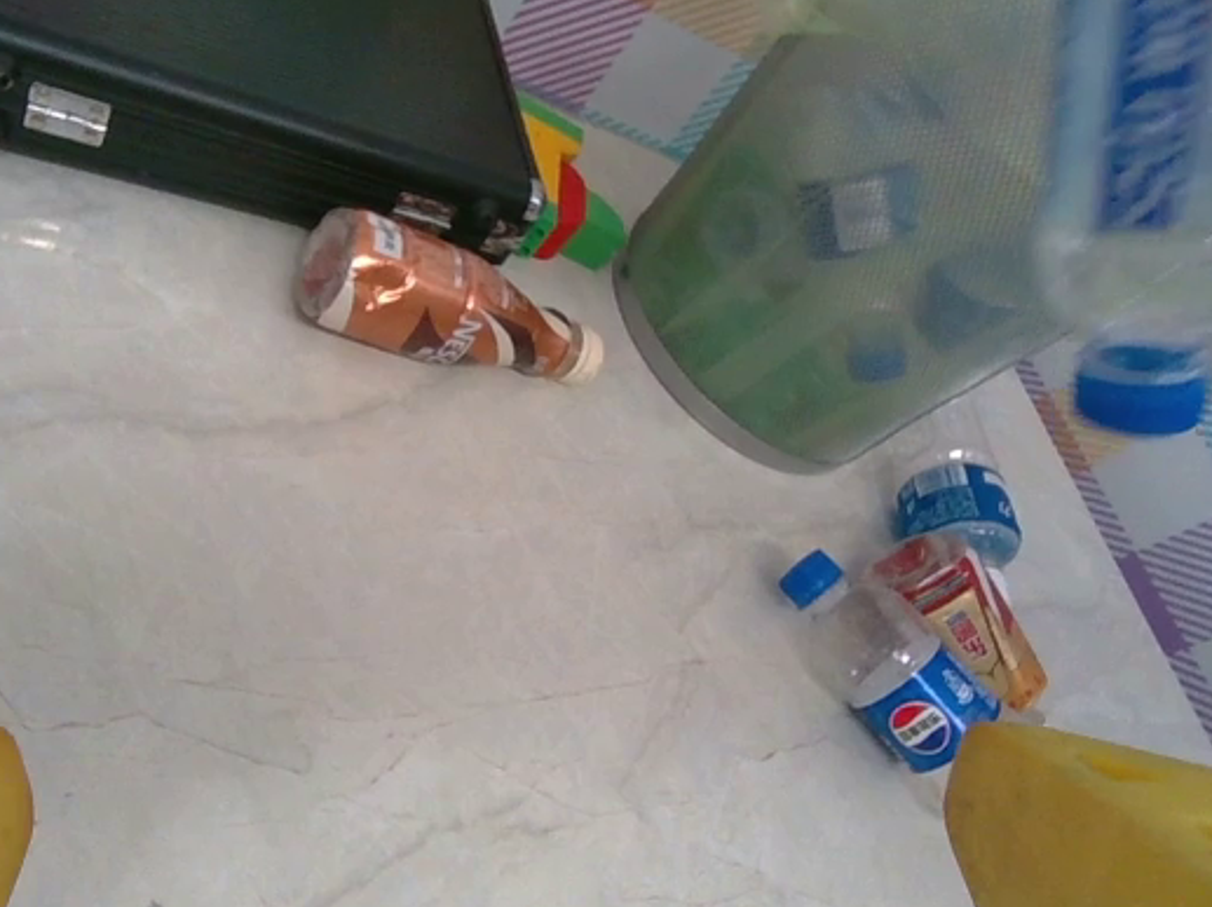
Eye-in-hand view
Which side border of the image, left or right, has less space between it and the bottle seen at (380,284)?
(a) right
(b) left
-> b
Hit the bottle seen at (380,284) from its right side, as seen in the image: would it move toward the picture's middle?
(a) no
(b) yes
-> a
